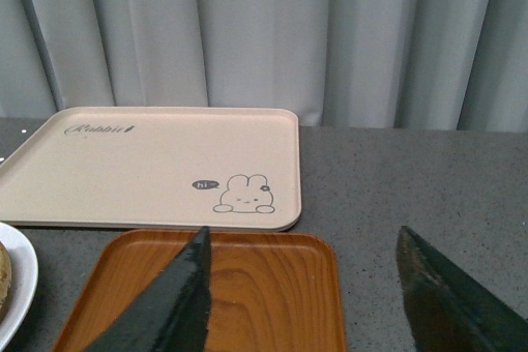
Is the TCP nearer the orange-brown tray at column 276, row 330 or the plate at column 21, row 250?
That's the orange-brown tray.
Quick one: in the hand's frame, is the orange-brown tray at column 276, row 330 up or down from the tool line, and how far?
Move the gripper 9.0 inches down.
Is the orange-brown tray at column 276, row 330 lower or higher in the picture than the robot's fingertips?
In the picture, the orange-brown tray at column 276, row 330 appears lower than the robot's fingertips.
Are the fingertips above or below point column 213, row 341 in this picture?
In the picture, the fingertips are above point column 213, row 341.
